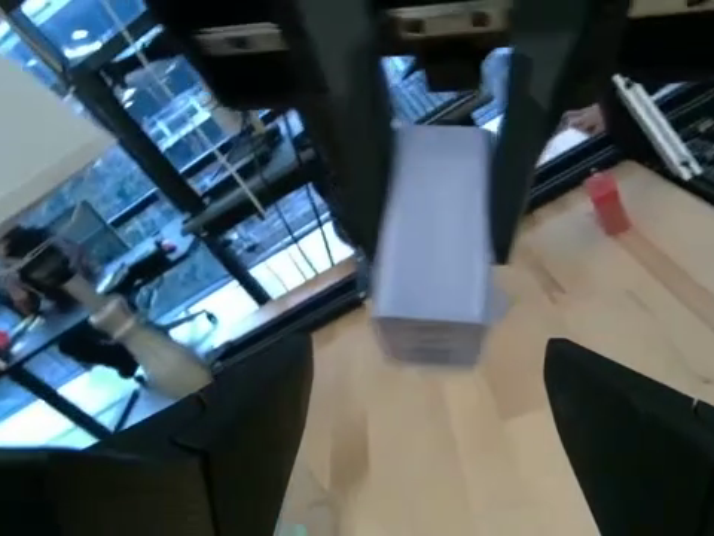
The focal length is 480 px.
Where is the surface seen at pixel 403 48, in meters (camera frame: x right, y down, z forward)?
(0.016, -0.075, 0.163)

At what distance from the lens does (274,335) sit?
78.1cm

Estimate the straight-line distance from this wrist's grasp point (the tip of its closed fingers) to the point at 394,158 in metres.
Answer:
0.055

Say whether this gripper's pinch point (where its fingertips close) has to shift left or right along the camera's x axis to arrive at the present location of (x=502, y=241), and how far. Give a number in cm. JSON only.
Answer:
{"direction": "right", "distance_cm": 2.0}

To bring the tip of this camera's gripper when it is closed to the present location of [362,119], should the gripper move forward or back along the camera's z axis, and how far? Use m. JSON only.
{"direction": "forward", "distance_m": 0.020}

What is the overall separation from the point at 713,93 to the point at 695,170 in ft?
0.487

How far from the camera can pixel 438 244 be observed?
0.117m

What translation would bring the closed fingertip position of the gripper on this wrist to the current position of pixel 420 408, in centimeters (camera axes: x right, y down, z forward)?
(5.0, 12.6, 38.8)

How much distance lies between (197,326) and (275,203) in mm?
2600

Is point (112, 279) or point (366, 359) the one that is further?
point (112, 279)

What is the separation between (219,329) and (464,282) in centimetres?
335.9

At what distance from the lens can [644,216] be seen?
52.1 centimetres

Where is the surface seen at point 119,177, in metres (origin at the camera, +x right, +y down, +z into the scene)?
(-1.666, -0.633, 3.471)

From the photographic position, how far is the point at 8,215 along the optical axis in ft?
1.228

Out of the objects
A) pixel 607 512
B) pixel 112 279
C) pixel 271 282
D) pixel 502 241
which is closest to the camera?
pixel 607 512

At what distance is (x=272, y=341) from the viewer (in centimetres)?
76.9

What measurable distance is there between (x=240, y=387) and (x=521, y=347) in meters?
0.447

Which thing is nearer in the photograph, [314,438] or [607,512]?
[607,512]

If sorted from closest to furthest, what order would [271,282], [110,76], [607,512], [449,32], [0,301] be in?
[607,512] → [449,32] → [110,76] → [271,282] → [0,301]

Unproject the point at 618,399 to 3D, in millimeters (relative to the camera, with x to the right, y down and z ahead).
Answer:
(42, 21, 75)

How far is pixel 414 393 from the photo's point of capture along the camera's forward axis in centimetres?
52.0

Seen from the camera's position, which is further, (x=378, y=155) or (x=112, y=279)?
(x=112, y=279)

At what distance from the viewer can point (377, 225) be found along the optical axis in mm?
126

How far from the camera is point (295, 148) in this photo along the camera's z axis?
1100 mm

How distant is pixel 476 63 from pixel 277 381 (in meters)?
0.137

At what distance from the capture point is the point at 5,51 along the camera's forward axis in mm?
417

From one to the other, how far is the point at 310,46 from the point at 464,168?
55 mm
